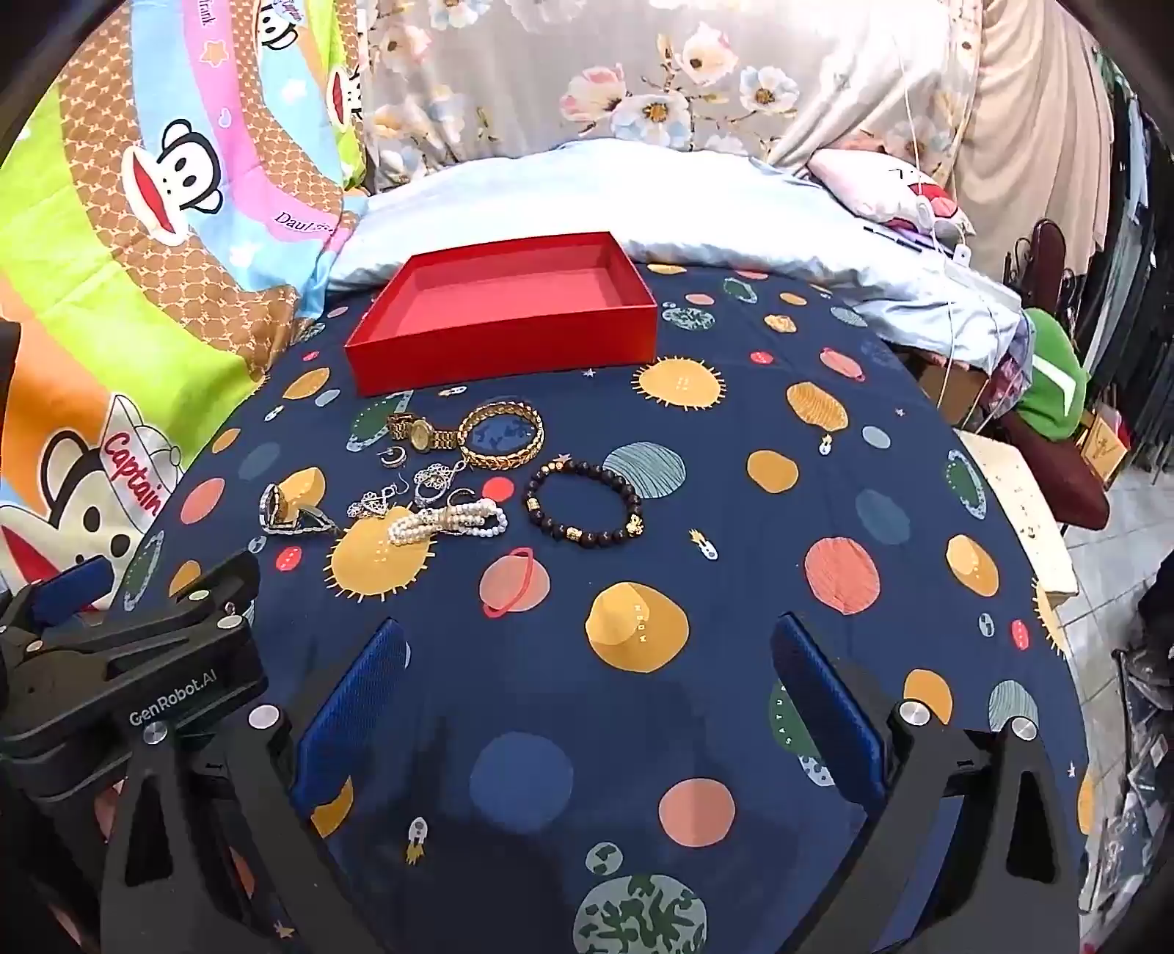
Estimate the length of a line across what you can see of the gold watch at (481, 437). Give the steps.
Real size ~ 8.9 cm
Opposite edges: (412, 446), (543, 430)
Size in the image = sqrt((543 - 412)**2 + (446 - 430)**2) = 132 px
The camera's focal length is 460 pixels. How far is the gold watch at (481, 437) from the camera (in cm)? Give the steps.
Depth = focal length * real size / size in the image = 460 * 8.9 / 132 = 31.0 cm
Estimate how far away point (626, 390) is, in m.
0.324
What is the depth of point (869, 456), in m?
0.274
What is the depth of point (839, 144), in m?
0.835
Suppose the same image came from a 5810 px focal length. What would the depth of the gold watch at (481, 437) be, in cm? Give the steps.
Depth = focal length * real size / size in the image = 5810 * 8.9 / 132 = 391.7 cm
